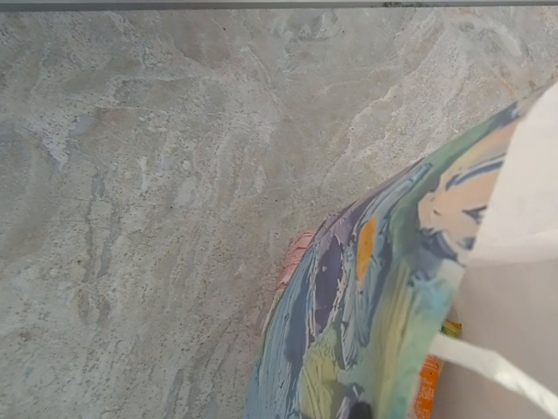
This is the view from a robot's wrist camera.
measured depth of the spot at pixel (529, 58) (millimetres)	432
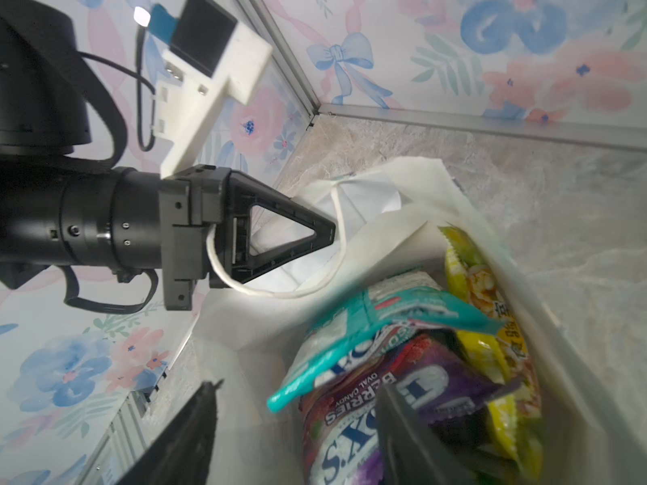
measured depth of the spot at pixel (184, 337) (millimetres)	580
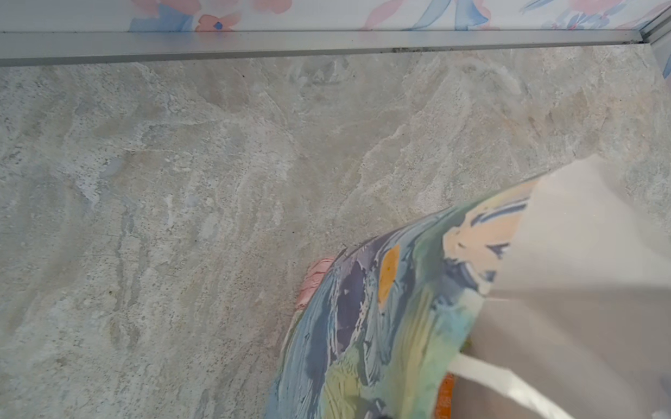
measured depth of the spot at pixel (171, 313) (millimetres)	307
